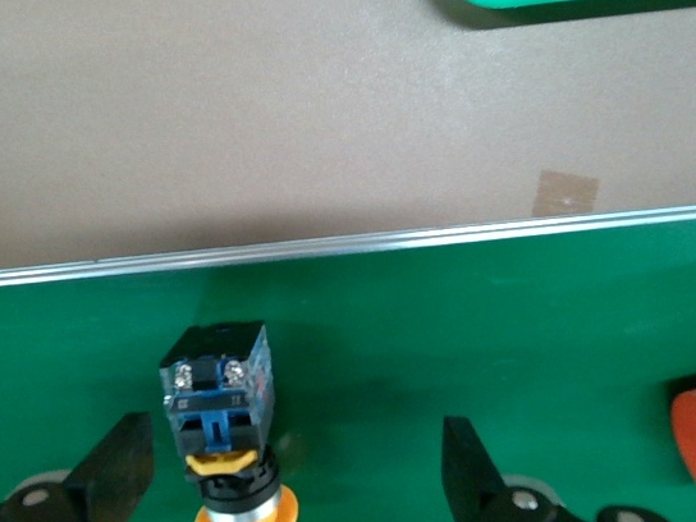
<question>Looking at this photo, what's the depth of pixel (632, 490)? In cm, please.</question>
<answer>about 20.2 cm</answer>
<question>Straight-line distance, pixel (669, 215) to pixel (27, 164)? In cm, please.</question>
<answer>about 28.5 cm</answer>
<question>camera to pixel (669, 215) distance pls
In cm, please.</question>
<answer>about 17.9 cm</answer>
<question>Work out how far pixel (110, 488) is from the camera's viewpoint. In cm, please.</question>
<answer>about 12.1 cm</answer>
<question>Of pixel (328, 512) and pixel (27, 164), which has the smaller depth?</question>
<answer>pixel (328, 512)</answer>
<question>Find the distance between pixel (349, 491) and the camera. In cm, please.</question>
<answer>about 20.3 cm</answer>
